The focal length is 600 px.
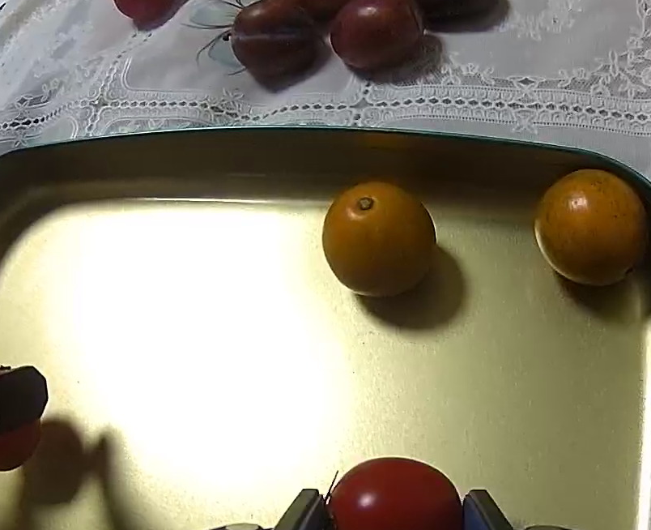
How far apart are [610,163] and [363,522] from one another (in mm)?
135

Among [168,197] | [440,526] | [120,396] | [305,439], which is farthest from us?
[168,197]

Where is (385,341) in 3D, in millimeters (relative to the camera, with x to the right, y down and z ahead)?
(20, 26, 202)

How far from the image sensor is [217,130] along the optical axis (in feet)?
0.73

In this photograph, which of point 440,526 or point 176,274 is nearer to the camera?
point 440,526

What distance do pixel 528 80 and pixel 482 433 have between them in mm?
143

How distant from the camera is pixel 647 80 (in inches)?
8.43

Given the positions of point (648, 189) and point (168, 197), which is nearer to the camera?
point (648, 189)

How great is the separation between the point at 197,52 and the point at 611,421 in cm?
24.5

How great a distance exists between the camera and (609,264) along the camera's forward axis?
0.18 m

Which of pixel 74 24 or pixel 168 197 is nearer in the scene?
pixel 168 197

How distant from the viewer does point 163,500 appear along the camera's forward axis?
19.7cm

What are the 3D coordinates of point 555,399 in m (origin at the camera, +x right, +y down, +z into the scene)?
(0.073, 0.042, 0.179)

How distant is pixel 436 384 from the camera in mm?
191

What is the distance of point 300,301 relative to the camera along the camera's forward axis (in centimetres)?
21.7

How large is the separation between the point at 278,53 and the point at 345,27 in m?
0.03

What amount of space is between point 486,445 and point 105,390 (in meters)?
0.14

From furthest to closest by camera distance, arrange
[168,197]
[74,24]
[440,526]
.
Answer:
[74,24] → [168,197] → [440,526]

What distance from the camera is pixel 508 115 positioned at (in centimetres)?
22.5

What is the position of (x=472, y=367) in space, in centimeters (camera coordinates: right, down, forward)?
(4.8, 3.3, 19.1)

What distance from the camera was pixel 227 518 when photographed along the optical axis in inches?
7.44

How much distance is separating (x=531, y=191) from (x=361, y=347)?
0.264 ft

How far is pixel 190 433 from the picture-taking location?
0.674ft
